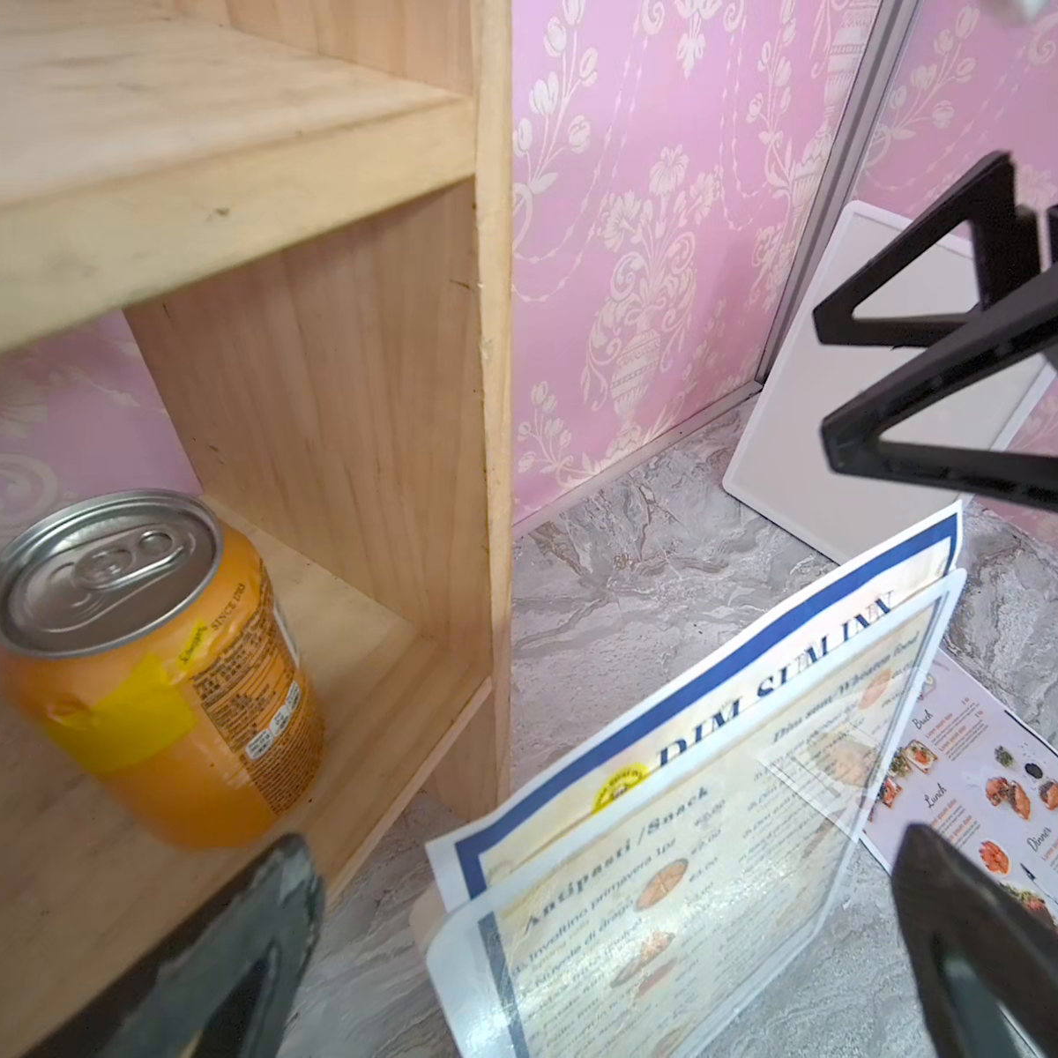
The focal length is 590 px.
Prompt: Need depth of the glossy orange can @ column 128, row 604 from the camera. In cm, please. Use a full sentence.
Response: Looking through the camera, the glossy orange can @ column 128, row 604 is about 14.9 centimeters away.

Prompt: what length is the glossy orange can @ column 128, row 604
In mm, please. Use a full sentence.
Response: Taking its longest dimension, the glossy orange can @ column 128, row 604 measures about 116 millimeters.

